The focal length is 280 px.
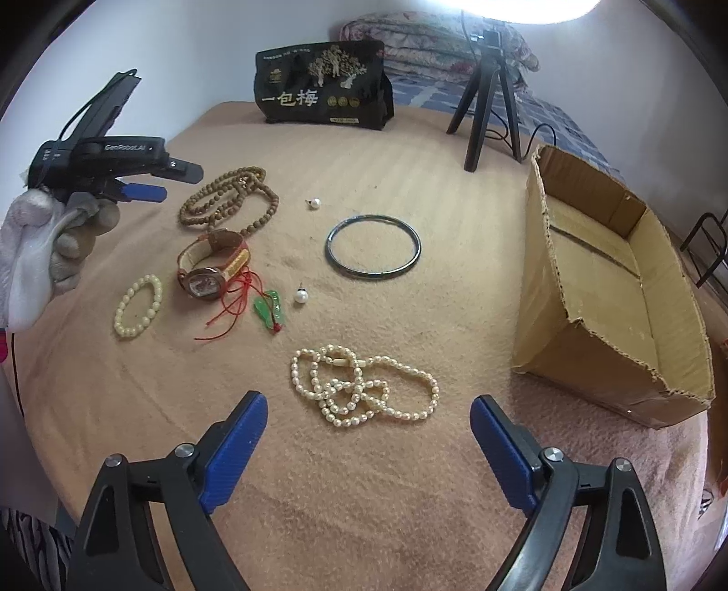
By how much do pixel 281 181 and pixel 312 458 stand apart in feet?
0.870

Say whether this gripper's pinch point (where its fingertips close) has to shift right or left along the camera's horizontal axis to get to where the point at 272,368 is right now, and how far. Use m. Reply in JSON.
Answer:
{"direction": "left", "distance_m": 0.056}

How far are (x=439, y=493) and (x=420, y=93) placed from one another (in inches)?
32.46

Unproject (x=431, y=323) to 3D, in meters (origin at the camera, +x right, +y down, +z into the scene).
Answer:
(0.040, 0.004, 0.171)

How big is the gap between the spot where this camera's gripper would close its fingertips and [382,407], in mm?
17

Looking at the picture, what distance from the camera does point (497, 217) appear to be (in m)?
0.233

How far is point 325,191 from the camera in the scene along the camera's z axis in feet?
0.821

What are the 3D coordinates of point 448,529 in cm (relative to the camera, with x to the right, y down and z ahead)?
(4.1, 10.8, 10.6)

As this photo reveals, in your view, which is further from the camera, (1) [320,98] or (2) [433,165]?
(1) [320,98]

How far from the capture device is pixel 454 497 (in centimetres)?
11.6

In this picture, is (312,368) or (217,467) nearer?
(217,467)

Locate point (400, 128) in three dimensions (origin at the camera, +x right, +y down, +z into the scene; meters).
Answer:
(0.052, -0.288, 0.358)

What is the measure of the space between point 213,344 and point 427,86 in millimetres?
919

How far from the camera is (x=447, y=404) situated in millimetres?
144

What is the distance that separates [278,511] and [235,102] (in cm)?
77.0

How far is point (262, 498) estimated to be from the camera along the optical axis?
0.378 feet

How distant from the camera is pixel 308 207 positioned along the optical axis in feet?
0.775

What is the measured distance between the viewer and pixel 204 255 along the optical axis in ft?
0.664

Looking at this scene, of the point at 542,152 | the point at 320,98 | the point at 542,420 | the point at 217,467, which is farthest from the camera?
the point at 320,98

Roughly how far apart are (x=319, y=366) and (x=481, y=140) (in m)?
0.322

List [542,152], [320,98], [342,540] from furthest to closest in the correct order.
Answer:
[320,98] → [542,152] → [342,540]

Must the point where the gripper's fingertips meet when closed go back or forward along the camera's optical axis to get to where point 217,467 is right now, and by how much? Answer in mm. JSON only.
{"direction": "back", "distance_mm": 66}

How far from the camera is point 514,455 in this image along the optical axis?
0.227 feet

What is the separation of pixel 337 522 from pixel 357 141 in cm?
39.9

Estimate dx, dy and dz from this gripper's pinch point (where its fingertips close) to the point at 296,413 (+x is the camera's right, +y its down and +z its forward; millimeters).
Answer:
(-39, 16, 12)

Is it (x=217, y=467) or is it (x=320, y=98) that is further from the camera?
(x=320, y=98)

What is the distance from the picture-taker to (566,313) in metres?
0.098
